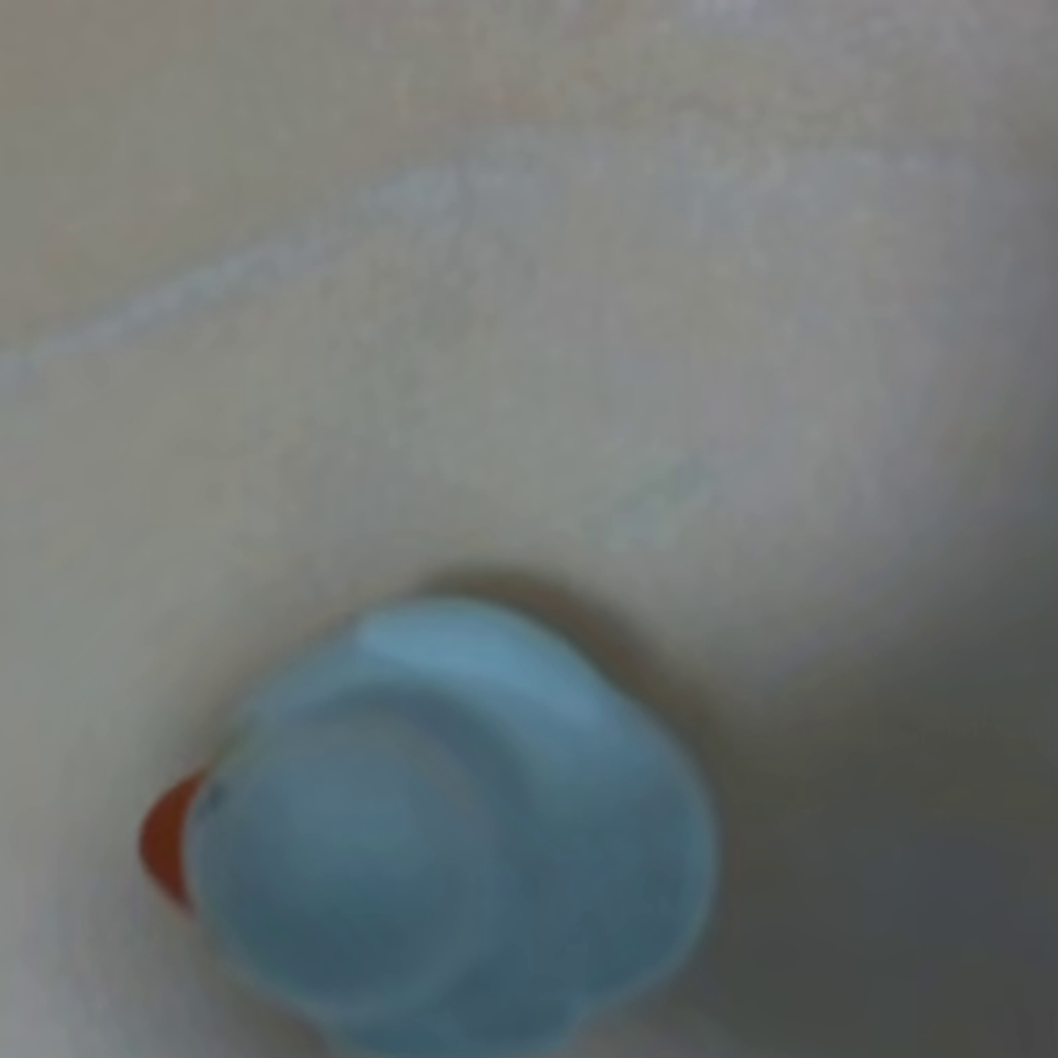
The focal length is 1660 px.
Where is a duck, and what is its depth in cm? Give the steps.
Location: (449, 832)
Opposite edges: (260, 683), (623, 999)
Size in the image = sqrt((623 - 260)**2 + (999 - 683)**2) = 481 px
True size ~ 5.4 cm
Distance = focal length * true size / size in the image = 1660 * 5.4 / 481 = 18.6 cm
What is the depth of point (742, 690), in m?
0.196
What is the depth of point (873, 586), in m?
0.195
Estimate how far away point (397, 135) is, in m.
0.195
